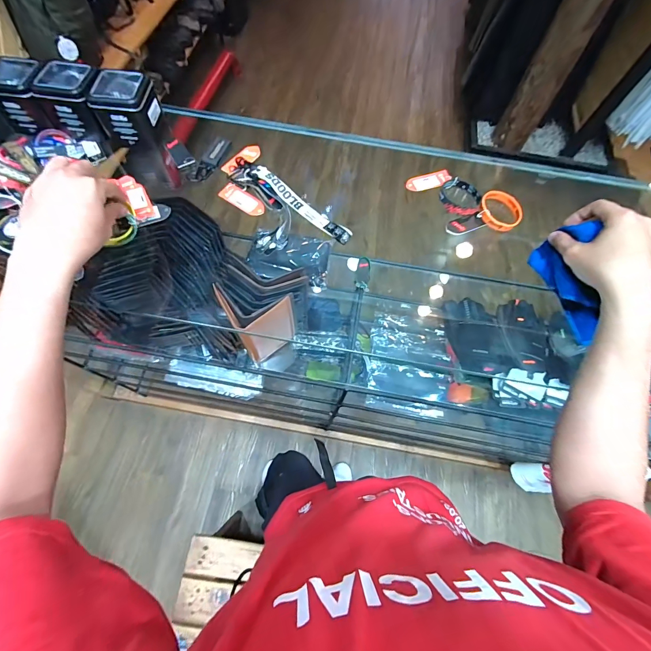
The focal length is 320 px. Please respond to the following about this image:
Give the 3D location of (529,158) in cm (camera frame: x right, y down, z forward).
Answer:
(145.5, -119.5, 230.4)

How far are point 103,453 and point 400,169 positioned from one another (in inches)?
92.58

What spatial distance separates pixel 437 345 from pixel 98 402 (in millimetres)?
1506

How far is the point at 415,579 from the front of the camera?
24.6 centimetres

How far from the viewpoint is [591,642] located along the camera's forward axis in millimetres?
197

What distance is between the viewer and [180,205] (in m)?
0.713

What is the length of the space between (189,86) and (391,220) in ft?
4.907

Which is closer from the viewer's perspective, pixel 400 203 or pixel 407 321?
pixel 407 321

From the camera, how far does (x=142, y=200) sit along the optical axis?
46.8 centimetres

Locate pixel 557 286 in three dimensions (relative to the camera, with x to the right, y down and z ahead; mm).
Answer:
(306, -53, 428)

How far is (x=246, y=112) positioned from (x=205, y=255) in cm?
192.0

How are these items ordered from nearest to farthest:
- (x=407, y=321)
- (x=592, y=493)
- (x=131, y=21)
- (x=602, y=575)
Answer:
(x=602, y=575) < (x=592, y=493) < (x=407, y=321) < (x=131, y=21)

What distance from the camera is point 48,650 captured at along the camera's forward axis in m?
0.174

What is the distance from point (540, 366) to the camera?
2.742ft

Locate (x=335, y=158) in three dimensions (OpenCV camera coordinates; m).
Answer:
(0.064, -1.094, 2.089)

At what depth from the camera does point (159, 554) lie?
1.235m

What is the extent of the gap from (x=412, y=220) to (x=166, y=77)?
66.60 inches

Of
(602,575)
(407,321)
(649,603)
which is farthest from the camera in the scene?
(407,321)

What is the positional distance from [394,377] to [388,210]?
51.30 inches

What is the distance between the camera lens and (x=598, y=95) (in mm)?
1888

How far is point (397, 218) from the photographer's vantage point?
1975 mm

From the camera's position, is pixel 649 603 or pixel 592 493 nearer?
pixel 649 603

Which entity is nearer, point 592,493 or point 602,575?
point 602,575
